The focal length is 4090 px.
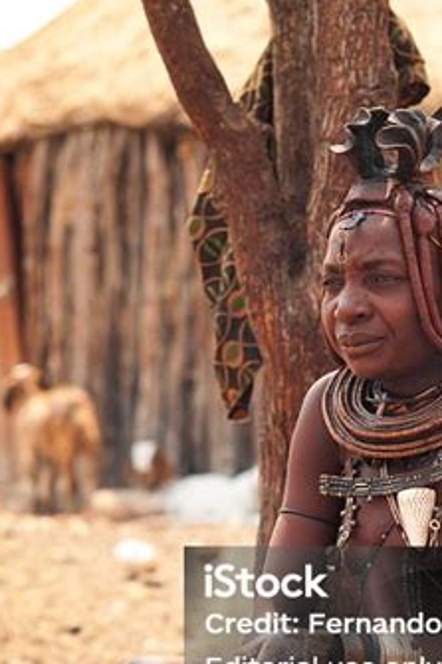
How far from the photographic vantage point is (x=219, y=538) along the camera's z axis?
20428mm

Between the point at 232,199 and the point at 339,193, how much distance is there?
32cm

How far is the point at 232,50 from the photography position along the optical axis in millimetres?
22212

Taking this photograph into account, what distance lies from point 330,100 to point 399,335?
193cm

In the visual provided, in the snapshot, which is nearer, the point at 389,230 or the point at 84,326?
the point at 389,230

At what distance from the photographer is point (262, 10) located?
2298cm

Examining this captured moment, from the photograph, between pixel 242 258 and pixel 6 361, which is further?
pixel 6 361

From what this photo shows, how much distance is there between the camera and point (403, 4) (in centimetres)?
2358

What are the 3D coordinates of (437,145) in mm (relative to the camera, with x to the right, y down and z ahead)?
(373, -321, 7051)

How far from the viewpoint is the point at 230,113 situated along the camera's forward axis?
858 cm

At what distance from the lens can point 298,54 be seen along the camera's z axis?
351 inches

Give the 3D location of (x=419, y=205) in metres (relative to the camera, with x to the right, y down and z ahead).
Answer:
(0.33, -0.21, 6.76)

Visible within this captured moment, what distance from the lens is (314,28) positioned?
8.79m

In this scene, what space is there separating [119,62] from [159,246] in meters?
1.21

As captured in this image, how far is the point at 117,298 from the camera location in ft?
78.7

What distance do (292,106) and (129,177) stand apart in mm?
14782

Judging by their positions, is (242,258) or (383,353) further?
(242,258)

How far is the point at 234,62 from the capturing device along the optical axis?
21.9 m

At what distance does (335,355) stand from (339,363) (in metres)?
0.24

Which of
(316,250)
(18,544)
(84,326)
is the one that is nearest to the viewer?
(316,250)

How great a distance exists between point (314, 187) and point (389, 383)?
175 centimetres

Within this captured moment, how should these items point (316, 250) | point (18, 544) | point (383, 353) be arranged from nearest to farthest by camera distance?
1. point (383, 353)
2. point (316, 250)
3. point (18, 544)

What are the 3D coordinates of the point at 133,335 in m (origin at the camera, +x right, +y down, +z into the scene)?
(-0.51, 0.02, 23.95)
